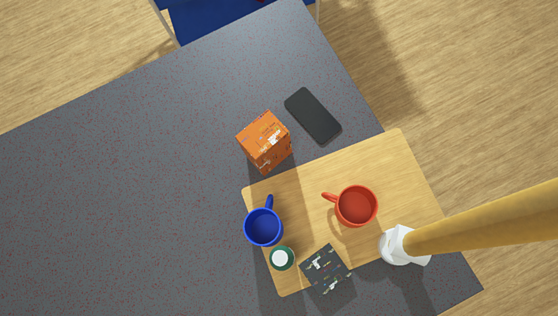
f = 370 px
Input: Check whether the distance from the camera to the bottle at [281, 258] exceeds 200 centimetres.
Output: no
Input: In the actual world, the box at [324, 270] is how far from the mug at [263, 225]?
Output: roughly 17 centimetres
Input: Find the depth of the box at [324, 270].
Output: roughly 81 centimetres
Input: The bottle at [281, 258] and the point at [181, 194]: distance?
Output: roughly 33 centimetres
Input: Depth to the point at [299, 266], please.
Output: roughly 82 centimetres
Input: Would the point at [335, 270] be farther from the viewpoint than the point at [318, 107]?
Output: no
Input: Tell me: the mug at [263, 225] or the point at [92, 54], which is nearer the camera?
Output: the mug at [263, 225]
